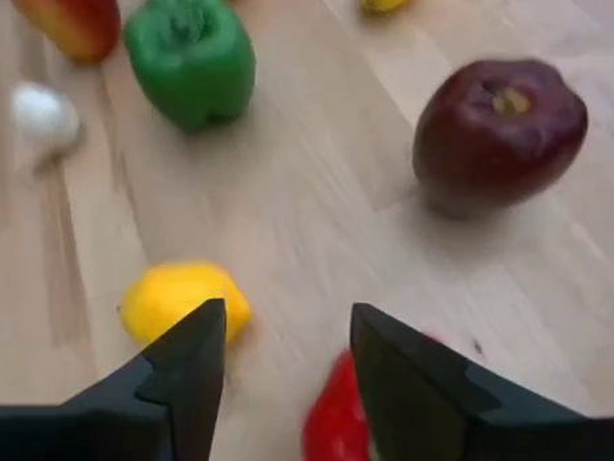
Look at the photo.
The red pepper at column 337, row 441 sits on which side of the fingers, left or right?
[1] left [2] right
2
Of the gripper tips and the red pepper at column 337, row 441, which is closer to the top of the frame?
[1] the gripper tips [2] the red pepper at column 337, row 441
1
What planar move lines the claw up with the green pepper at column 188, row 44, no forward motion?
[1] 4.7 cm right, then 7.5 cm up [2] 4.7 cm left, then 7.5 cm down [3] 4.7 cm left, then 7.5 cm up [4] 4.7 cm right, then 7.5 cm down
3
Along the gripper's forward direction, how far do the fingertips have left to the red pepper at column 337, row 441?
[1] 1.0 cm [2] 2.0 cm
2
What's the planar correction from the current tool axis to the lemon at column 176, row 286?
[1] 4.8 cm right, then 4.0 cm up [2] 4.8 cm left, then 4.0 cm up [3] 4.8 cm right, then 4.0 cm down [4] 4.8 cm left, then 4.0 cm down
4
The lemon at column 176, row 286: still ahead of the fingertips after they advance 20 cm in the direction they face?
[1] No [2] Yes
1
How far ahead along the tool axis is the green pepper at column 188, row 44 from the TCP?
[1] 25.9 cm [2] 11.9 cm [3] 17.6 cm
3
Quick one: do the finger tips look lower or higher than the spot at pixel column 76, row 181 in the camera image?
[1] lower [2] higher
1
